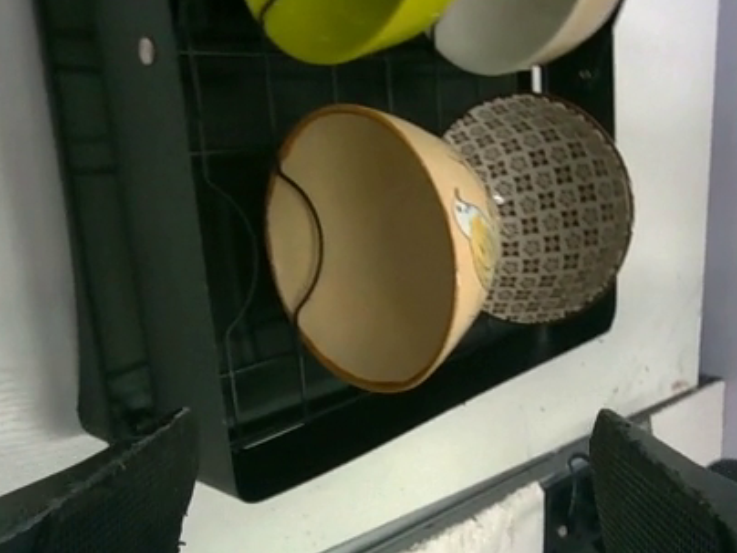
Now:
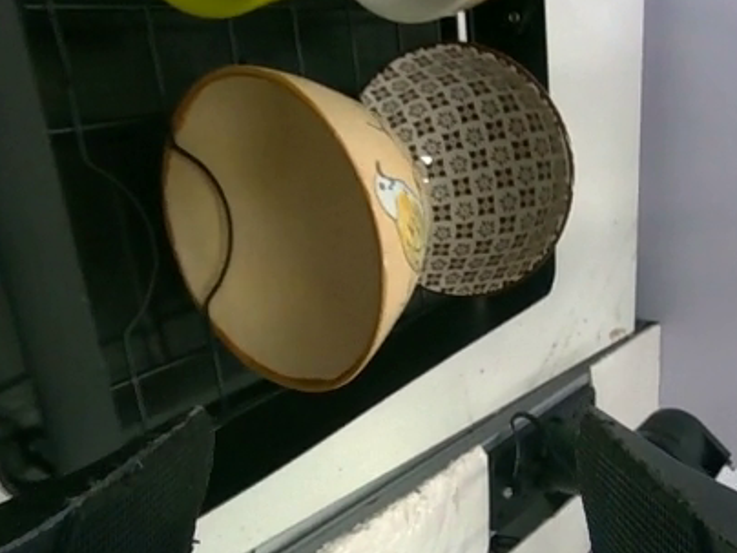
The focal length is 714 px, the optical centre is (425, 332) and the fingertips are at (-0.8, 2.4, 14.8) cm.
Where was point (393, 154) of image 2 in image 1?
[470, 184]
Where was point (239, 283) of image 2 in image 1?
[325, 297]
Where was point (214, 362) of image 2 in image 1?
[299, 367]
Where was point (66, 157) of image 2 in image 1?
[197, 176]
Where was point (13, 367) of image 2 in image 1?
[133, 354]
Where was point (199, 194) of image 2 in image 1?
[297, 216]
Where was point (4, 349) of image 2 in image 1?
[127, 337]
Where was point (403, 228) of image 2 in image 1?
[475, 247]
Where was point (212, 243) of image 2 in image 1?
[304, 260]
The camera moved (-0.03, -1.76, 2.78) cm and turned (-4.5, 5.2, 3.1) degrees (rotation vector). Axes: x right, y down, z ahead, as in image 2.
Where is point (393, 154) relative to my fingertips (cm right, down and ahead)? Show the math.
Same point in image 1: (470, 184)
Lens distortion: small
With the camera's turn undone = (470, 184) rotated by (4.5, -5.2, -3.1) degrees = (396, 124)
Shift in y = 124 − 154 = -30 px
Pixels from centre = 124 − 332 = -208 px
Depth = (focal length × move down − pixels from centre × move ahead) ÷ shift = (714 × (-1.76) − (-208) × 2.78) ÷ (-30) = (-1256.64 − (-578.24)) ÷ (-30) = -678.4 ÷ (-30) = 22.6 cm
Right of the camera = (x − centre x) × depth ÷ focal length = (393 − 425) × 22.6 ÷ 714 = -1.0 cm
Down from the camera = (y − centre y) × depth ÷ focal length = (154 − 332) × 22.6 ÷ 714 = -5.6 cm
From the fingertips = (right, down, depth) − fingertips = (-1.0, -5.6, 22.6) − (-0.8, 2.4, 14.8) = (-0.2, -8.0, 7.8) cm
Would the fingertips close on that exact spot? no
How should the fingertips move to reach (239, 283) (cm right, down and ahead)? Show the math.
Same point in image 1: (325, 297)
Lens distortion: small
With the camera's turn undone = (325, 297) rotated by (4.5, -5.2, -3.1) degrees = (254, 247)
Shift in y = 247 − 283 = -36 px
Pixels from centre = 247 − 332 = -85 px
Depth = (focal length × move down − pixels from centre × move ahead) ÷ shift = (714 × (-1.76) − (-85) × 2.78) ÷ (-36) = (-1256.64 − (-236.3)) ÷ (-36) = -1020.34 ÷ (-36) = 28.3 cm
Right of the camera = (x − centre x) × depth ÷ focal length = (239 − 425) × 28.3 ÷ 714 = -7.4 cm
Down from the camera = (y − centre y) × depth ÷ focal length = (283 − 332) × 28.3 ÷ 714 = -1.9 cm
From the fingertips = (right, down, depth) − fingertips = (-7.4, -1.9, 28.3) − (-0.8, 2.4, 14.8) = (-6.6, -4.3, 13.5) cm
Would the fingertips close on that exact spot? no
